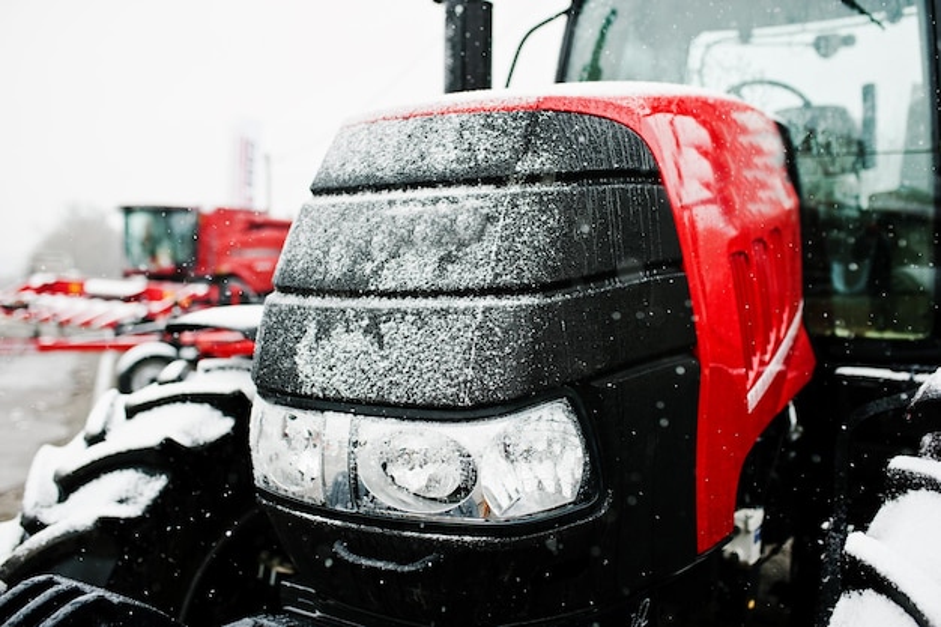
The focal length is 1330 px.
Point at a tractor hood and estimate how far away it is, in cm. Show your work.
Position in the image: (475, 262)
Edge pixels: (268, 304), (671, 223)
Size in pixels = √((671 − 268)² + (304 − 223)²) = 411 px
True size ≈ 88.7 cm
Depth = focal length × true size ÷ size in pixels = 1330 × 88.7 ÷ 411 = 287.0 cm
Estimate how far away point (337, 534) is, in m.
2.910
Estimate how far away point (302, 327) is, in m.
2.953
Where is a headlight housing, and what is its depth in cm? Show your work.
Position in the image: (423, 460)
Edge pixels: (251, 454), (588, 466)
Size in pixels = √((588 − 251)² + (466 − 454)²) = 337 px
True size ≈ 71.1 cm
Depth = focal length × true size ÷ size in pixels = 1330 × 71.1 ÷ 337 = 280.6 cm
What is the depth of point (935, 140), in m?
4.134
